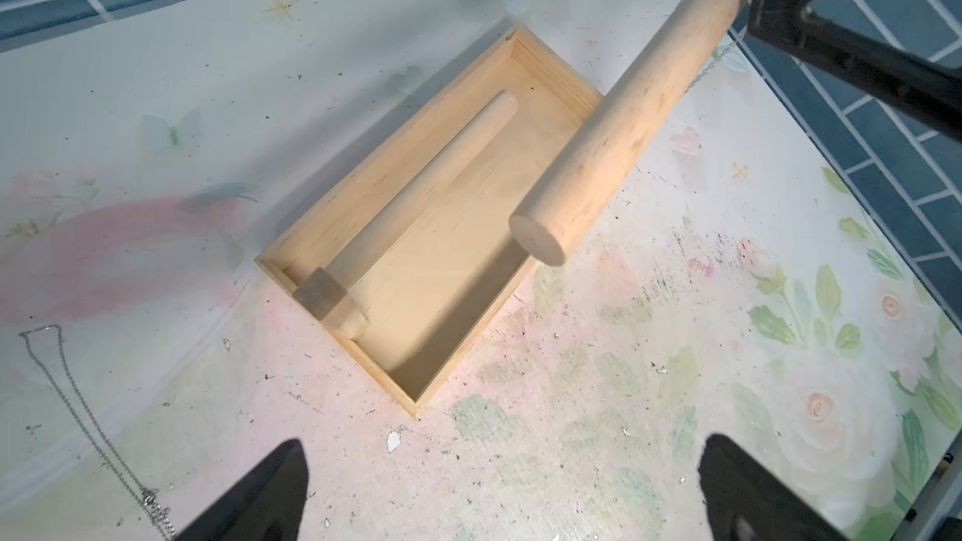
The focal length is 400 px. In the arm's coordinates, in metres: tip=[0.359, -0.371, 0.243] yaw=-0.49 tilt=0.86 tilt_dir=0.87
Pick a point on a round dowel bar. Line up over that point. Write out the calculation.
Round dowel bar: pixel (646, 92)
Where the gripper would land: (433, 398)
Error right in the picture ~ 0.036 m
Error up in the picture ~ 0.084 m
Picture right, in the arm's axes = (cos(yaw), sin(yaw)) = (cos(-0.49), sin(-0.49)) = (0.882, -0.471)
Picture up, in the arm's axes = (-sin(yaw), cos(yaw)) = (0.471, 0.882)
Move = error right * picture right + error up * picture up = 0.036 * (0.882, -0.471) + 0.084 * (0.471, 0.882) = (0.071, 0.057) m
Target = tip + move = (0.359, -0.371) + (0.071, 0.057) = (0.430, -0.314) m
Length of the move = sqrt(0.071**2 + 0.057**2) = 0.091 m
Lined up already (within 0.02 m)? 0.091 >= 0.02, so no
